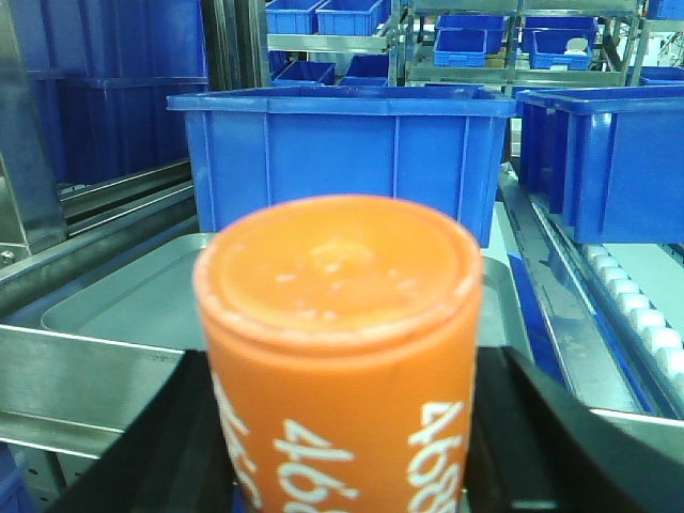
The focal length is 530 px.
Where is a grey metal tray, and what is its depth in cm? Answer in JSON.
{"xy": [119, 305], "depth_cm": 46.3}
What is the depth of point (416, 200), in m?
0.56
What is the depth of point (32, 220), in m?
0.51
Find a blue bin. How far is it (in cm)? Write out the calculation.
Location: (342, 150)
Endpoints: (189, 150), (498, 167)
Size in pixels = sqrt((498 - 189)**2 + (167 - 150)**2) = 309 px
Actual size ~ 32.6 cm
Depth = focal length * actual size / size in pixels = 530 * 32.6 / 309 = 55.9 cm
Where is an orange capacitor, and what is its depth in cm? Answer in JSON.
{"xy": [337, 322], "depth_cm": 7.1}
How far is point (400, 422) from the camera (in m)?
0.07
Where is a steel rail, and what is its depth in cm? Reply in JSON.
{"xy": [87, 374], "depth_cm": 36.8}
